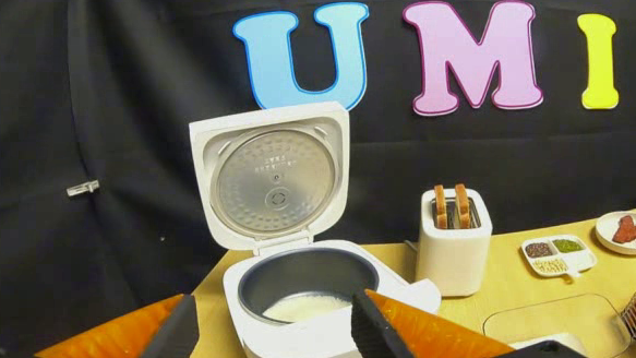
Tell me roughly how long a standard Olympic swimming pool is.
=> An Olympic swimming pool is 50 metres long.
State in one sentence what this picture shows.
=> The picture shows a gripper's view of a table with an open rice cooker, a toaster with bread in it and some dishes of food, in front of a black cloth backdrop.
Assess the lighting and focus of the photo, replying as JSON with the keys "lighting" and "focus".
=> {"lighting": "bright on the table and appliances, with a dark backdrop", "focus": "main objects are recognizable, but fine detail is a little soft"}
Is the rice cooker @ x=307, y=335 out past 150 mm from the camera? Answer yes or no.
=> yes
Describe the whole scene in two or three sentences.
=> A white rice cooker with its lid open stands on a light wooden table, with orange and black gripper fingers reaching in from the bottom edge. To its right are a white toaster holding bread, a divided dish of small foods, and a plate with a reddish piece of food. A black cloth hangs behind the table, decorated with large colourful letters.
